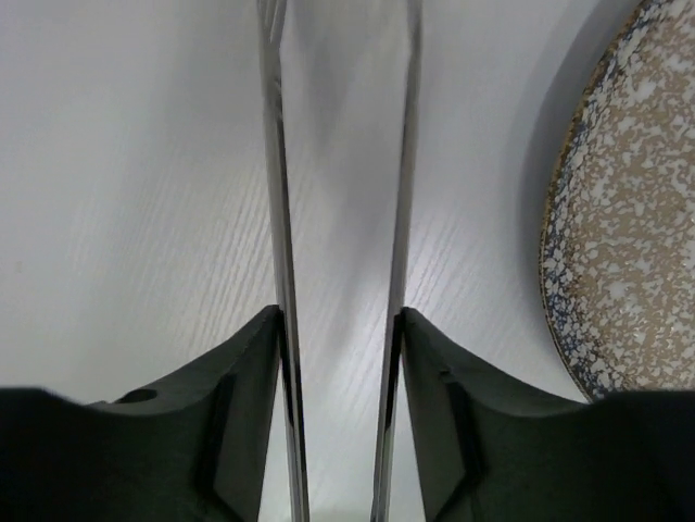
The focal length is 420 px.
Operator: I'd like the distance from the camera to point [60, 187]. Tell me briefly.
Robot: About 0.205 m from the camera.
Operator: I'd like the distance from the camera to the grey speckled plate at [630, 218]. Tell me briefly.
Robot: About 0.194 m from the camera.
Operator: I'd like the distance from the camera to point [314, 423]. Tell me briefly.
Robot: About 0.235 m from the camera.
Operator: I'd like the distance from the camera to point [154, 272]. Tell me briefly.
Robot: About 0.214 m from the camera.
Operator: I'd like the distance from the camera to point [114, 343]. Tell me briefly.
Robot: About 0.225 m from the camera.
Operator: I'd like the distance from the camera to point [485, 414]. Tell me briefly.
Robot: About 0.063 m from the camera.
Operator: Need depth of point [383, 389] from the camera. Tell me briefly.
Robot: 0.228 m or so.
